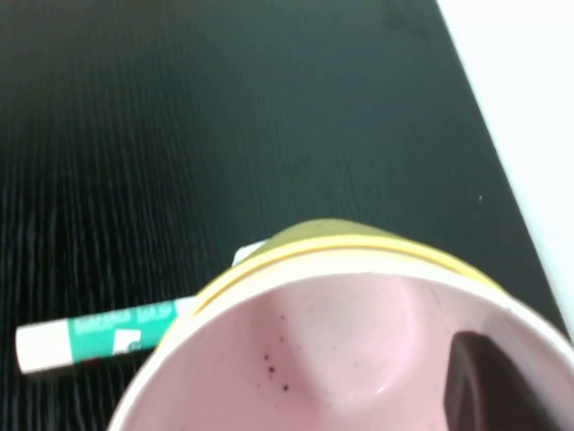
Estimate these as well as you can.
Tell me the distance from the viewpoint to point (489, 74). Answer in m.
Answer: 0.419 m
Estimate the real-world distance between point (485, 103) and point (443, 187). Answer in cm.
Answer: 9.2 cm
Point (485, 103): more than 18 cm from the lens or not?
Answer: Yes
